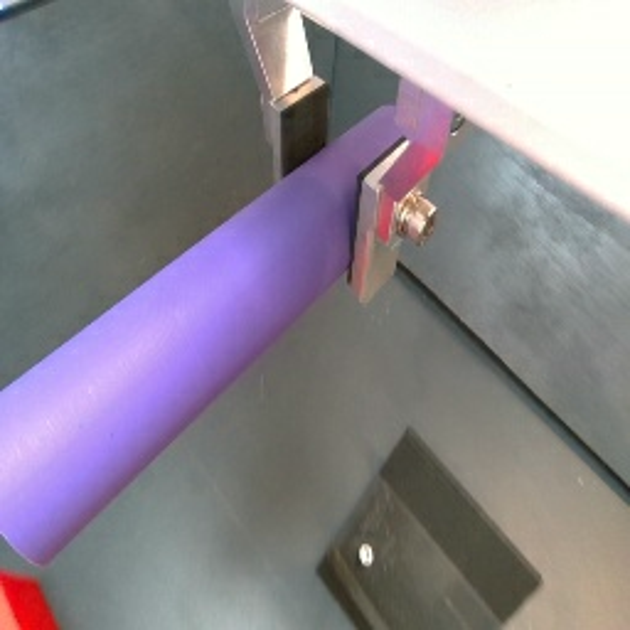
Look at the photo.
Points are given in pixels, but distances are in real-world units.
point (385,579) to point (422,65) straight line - 28.7cm
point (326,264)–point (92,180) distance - 26.1cm
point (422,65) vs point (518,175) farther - point (518,175)
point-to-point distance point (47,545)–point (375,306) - 33.1cm
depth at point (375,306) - 39.6cm
